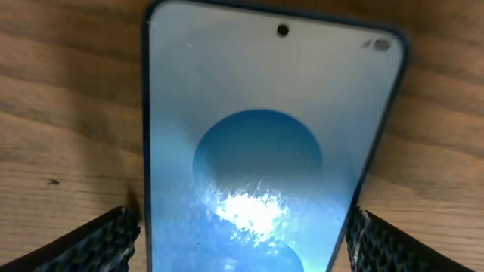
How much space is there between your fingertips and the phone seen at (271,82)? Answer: about 55 mm
